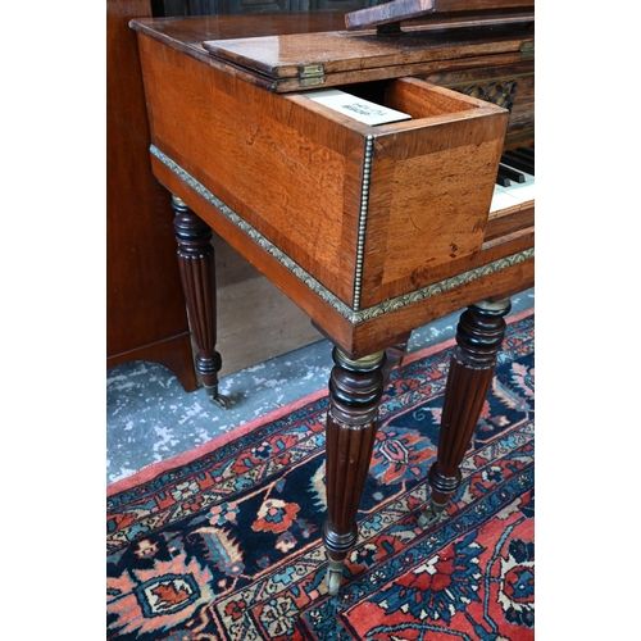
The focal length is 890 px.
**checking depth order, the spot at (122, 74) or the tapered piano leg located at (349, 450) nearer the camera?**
The tapered piano leg located at (349, 450) is closer to the camera.

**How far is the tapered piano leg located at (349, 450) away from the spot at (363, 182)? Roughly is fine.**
Roughly 2 feet in a straight line.

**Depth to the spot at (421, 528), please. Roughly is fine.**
Approximately 7 feet.

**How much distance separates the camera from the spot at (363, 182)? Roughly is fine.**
It's roughly 4 feet from the lens.

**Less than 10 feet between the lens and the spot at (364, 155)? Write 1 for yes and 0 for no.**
1

